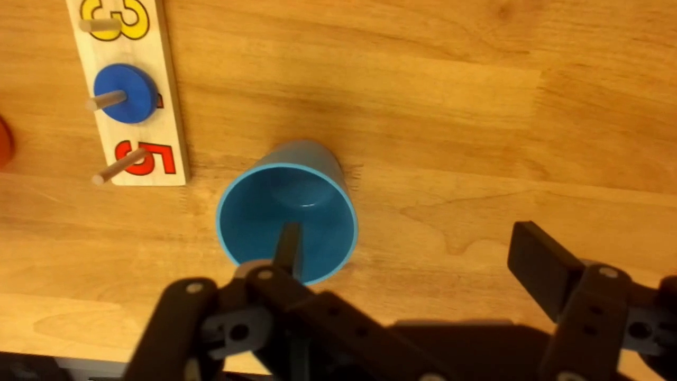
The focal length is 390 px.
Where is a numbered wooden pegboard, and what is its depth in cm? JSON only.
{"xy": [143, 53], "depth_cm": 24.9}
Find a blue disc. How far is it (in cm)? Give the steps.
Pixel: (139, 98)
Endpoints: (107, 115), (143, 71)
Size in the image = √((143 − 107)² + (115 − 71)²) = 57 px
Physical size ≈ 3.9 cm
Distance = focal length × physical size / size in the image = 390 × 3.9 / 57 = 26.7 cm
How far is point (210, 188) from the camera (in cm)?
29.7
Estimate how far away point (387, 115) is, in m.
0.270
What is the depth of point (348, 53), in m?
0.255
